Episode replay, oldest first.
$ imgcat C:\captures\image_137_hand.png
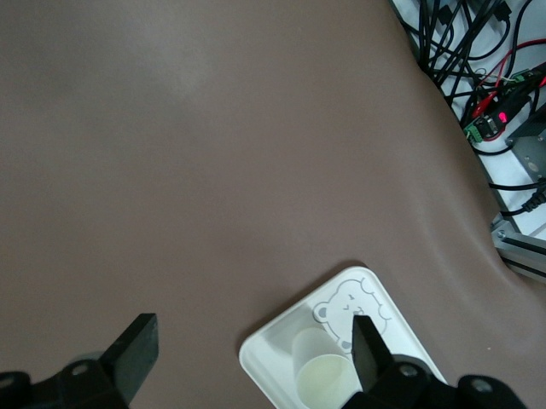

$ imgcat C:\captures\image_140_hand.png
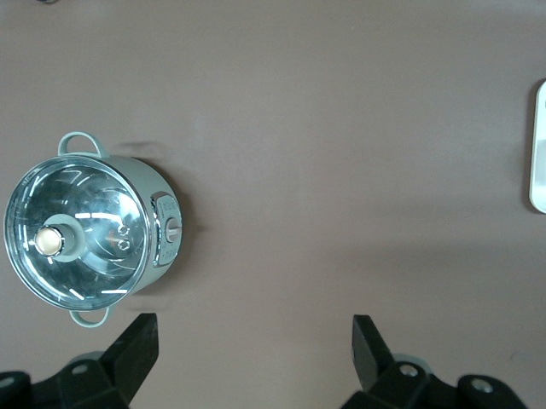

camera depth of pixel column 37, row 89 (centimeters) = 63.1
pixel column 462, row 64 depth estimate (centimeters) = 53.9
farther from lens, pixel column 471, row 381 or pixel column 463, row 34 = pixel column 463, row 34
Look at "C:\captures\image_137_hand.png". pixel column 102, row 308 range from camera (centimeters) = 42.5
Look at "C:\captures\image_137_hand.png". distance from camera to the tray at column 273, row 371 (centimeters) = 46.1
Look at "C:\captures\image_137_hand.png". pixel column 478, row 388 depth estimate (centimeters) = 9.5
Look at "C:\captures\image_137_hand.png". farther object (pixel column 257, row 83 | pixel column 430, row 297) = pixel column 430, row 297
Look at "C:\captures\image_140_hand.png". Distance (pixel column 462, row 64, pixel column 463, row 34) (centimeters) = 4.7
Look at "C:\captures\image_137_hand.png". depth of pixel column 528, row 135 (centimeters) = 42.9
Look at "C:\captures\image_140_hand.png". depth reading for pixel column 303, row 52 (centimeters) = 56.8
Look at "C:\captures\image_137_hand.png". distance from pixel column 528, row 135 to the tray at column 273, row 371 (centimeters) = 46.7
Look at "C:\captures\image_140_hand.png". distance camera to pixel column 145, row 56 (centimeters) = 60.2
